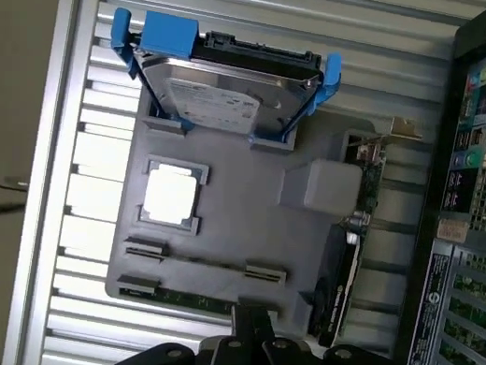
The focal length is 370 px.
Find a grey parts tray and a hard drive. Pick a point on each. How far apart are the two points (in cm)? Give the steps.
Grey parts tray: pixel (231, 247), depth ≈ 34.1 cm
Hard drive: pixel (216, 81), depth ≈ 20.5 cm
Offset in the image plane ≈ 10.7 cm
Depth offset = 34.1 − 20.5 = 13.6 cm
Total distance = √(offset in the image plane² + depth offset²) = √(10.7² + 13.6²) = 17.3 cm
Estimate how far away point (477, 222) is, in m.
0.28
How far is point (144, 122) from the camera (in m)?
0.30
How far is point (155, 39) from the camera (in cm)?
18.1
